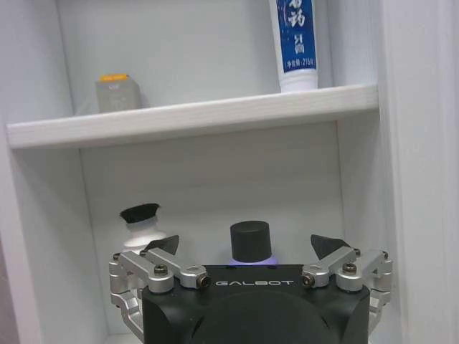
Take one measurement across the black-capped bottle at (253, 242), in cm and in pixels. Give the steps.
Actual size ≈ 3.3 cm
Edges: (231, 242), (270, 242)
Apparent size = 270 − 231 = 39 px
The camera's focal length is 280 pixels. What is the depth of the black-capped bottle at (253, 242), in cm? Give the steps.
Depth = focal length × actual size / apparent size = 280 × 3.3 / 39 = 23.7 cm
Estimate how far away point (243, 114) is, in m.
0.193
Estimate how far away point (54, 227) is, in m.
0.237
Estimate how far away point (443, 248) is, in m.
0.179
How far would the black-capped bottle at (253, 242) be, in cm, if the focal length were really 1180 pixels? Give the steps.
Depth = focal length × actual size / apparent size = 1180 × 3.3 / 39 = 99.8 cm
